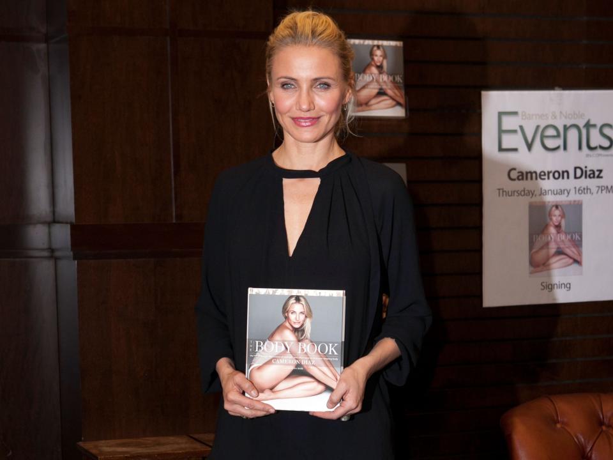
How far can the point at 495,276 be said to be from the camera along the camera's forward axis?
13.9ft

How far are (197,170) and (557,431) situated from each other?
5.95ft

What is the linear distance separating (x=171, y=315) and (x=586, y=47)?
2666 millimetres

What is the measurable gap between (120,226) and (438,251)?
1692mm

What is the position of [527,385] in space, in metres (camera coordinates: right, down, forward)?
(1.21, 0.85, 4.31)

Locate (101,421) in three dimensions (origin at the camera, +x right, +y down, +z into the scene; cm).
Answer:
(-89, 83, 344)

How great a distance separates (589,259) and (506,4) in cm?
146

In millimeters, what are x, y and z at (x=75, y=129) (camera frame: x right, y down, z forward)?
(-980, -427, 3357)

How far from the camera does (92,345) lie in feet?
11.2

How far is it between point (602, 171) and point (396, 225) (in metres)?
2.99

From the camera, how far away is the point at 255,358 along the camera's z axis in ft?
5.35

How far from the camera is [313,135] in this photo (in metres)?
1.73

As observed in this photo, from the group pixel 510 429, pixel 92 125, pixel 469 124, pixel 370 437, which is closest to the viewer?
pixel 370 437

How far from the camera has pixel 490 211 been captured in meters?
4.20

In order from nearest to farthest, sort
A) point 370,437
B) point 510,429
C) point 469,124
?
point 370,437 < point 510,429 < point 469,124

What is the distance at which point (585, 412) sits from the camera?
2.96 metres

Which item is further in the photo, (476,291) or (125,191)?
(476,291)

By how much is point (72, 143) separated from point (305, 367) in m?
2.11

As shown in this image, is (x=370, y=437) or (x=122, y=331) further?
(x=122, y=331)

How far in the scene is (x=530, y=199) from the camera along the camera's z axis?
426 cm

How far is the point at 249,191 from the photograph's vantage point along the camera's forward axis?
70.8 inches

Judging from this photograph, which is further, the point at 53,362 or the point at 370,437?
the point at 53,362

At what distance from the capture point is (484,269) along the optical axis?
4207mm
